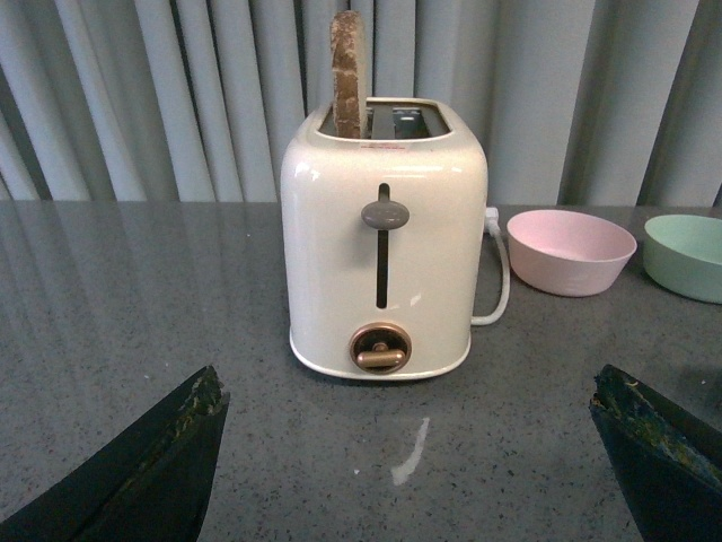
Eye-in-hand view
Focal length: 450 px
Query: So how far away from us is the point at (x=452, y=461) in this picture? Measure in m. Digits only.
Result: 0.262
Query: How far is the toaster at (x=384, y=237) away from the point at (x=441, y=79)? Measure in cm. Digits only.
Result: 37.6
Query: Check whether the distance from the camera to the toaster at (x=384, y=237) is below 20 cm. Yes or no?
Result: no
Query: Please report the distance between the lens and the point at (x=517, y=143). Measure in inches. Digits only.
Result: 23.4
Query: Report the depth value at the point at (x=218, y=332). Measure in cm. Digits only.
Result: 37.2
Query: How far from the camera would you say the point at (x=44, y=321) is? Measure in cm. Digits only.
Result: 38.9
